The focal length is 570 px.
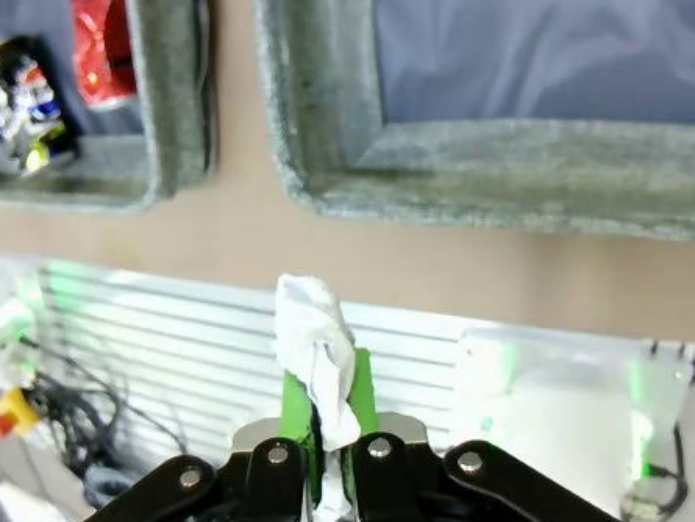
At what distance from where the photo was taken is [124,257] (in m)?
0.469

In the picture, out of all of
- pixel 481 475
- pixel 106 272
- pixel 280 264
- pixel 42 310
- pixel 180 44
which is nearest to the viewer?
pixel 481 475

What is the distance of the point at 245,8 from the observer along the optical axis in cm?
33.9

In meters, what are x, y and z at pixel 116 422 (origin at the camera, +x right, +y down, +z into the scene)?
(-0.355, 0.254, 0.814)

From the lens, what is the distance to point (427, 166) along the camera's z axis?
33.0cm

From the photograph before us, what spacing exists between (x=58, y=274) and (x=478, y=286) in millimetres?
595

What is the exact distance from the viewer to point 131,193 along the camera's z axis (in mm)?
380

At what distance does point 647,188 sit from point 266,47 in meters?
0.215

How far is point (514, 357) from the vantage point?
54.0 cm

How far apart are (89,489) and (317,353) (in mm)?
927

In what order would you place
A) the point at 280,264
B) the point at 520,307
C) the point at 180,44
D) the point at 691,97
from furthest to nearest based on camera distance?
1. the point at 280,264
2. the point at 520,307
3. the point at 180,44
4. the point at 691,97

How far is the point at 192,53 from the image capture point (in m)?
0.339

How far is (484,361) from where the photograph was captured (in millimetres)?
555

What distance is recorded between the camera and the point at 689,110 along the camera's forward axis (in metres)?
0.276

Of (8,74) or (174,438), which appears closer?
(8,74)

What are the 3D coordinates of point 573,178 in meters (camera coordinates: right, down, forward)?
(0.126, -0.044, 0.299)

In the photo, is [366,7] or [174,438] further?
[174,438]

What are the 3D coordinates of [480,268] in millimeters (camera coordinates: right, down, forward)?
(87, 5, 368)

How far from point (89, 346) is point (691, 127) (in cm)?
76.4

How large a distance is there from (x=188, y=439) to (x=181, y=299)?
0.782ft

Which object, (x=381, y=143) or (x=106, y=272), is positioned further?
(x=106, y=272)

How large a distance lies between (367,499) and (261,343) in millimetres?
567

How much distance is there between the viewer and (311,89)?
0.318 meters
